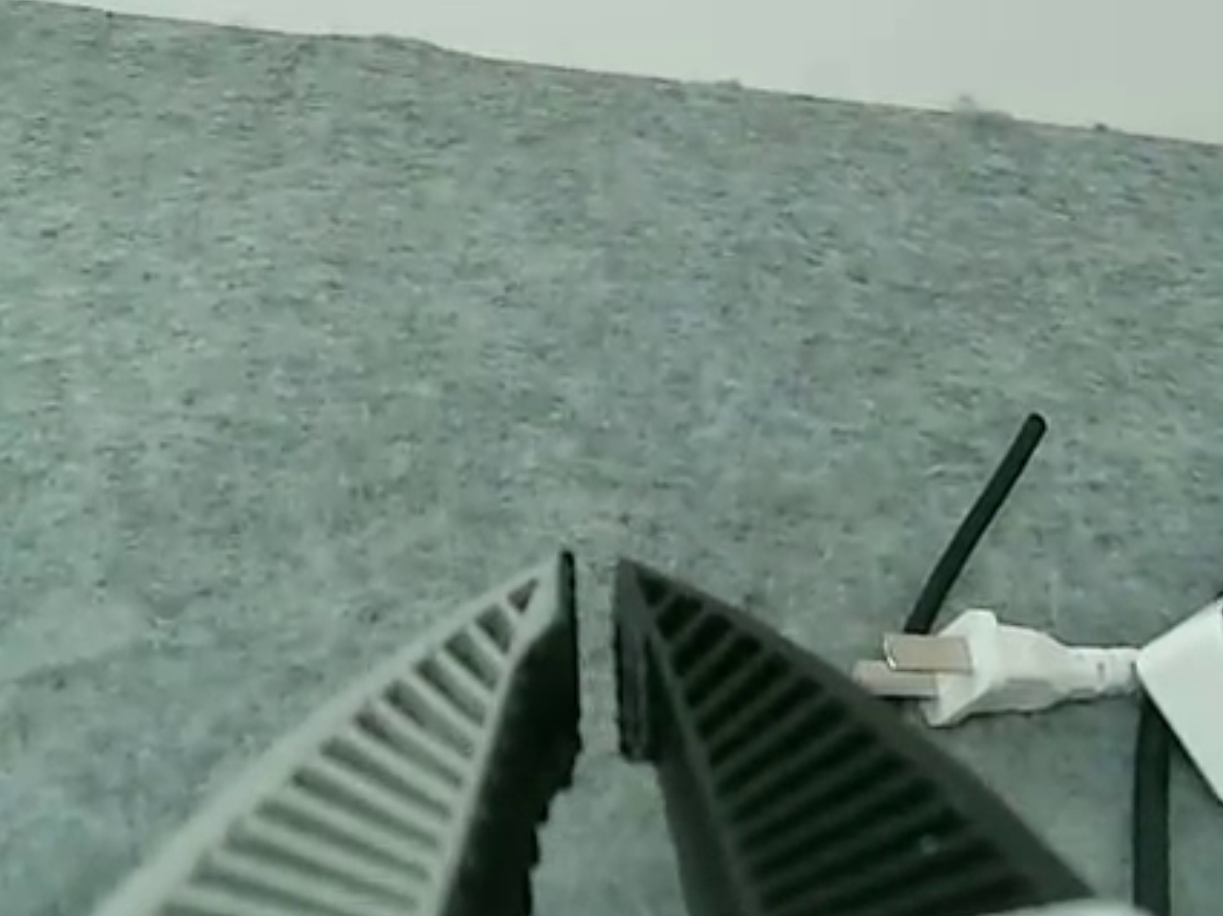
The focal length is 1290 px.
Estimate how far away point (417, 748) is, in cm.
9.6
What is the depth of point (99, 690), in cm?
22.0
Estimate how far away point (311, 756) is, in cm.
9.5
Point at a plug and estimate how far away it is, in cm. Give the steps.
Pixel: (983, 664)
Opposite edges: (987, 613), (1001, 710)
Span in pixels = √((1001 - 987)² + (710 - 613)²) = 98 px
Physical span ≈ 1.7 cm
Depth = focal length · physical span / span in pixels = 1290 · 1.7 / 98 = 22.4 cm
